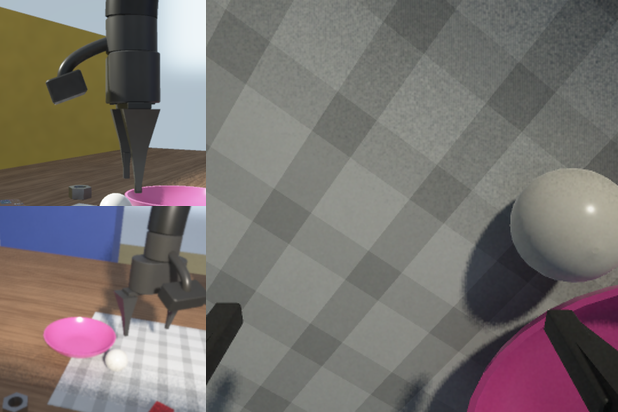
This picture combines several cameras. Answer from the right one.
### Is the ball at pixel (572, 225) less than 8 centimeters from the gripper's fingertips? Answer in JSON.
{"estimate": true}

